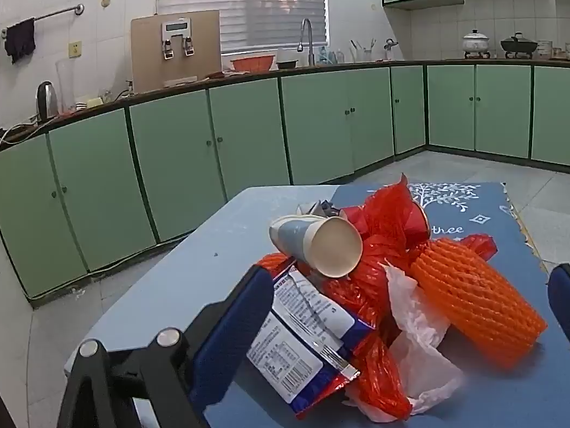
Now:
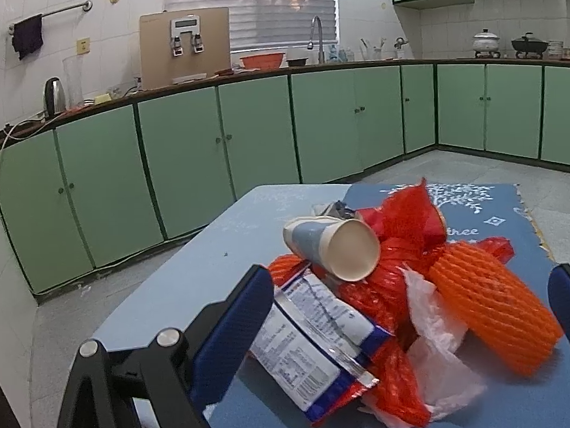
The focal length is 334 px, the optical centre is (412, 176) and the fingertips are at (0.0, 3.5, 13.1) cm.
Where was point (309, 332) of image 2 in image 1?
[293, 326]
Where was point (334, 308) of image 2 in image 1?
[317, 303]
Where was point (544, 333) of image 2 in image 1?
[525, 327]
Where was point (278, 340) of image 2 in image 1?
[264, 334]
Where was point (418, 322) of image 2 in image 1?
[399, 316]
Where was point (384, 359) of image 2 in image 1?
[366, 353]
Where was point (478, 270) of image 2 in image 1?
[459, 266]
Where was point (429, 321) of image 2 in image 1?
[411, 316]
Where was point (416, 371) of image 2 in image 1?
[399, 365]
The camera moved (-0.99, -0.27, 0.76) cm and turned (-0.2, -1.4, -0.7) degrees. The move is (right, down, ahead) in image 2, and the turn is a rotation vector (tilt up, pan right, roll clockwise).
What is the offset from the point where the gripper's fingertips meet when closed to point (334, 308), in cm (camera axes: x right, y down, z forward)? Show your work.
In image 1: (317, 303)
Lens distortion: too large to triangulate
Estimated depth ≈ 22.5 cm
Right of the camera ≈ -5.7 cm
Down from the camera ≈ 9.6 cm
From the fingertips = (right, down, depth) − fingertips = (-5.7, 9.6, 22.5) − (0.0, 3.5, 13.1) = (-5.7, 6.1, 9.4) cm
Between the fingers? no
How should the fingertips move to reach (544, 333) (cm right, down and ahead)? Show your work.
In image 1: (525, 327)
Lens distortion: too large to triangulate
Estimated depth ≈ 23.0 cm
Right of the camera ≈ 10.6 cm
Down from the camera ≈ 12.5 cm
From the fingertips = (right, down, depth) − fingertips = (10.6, 12.5, 23.0) − (0.0, 3.5, 13.1) = (10.6, 9.0, 9.9) cm
Between the fingers? no
